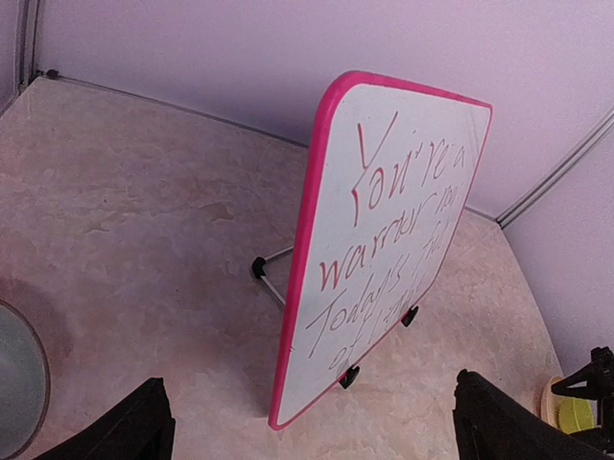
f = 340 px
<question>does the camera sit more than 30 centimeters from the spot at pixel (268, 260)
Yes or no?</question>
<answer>Yes.</answer>
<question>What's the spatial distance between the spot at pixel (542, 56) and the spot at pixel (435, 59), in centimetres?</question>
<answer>Around 25.2 centimeters.</answer>
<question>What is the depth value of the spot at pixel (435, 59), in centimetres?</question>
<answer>Around 50.4 centimeters.</answer>
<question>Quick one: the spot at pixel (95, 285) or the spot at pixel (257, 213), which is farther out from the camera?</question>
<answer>The spot at pixel (257, 213).</answer>
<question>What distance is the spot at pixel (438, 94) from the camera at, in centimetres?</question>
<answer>Around 21.4 centimeters.</answer>
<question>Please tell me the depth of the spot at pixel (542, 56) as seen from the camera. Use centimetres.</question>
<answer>Around 49.6 centimeters.</answer>
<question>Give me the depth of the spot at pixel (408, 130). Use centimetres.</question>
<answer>Around 19.6 centimeters.</answer>
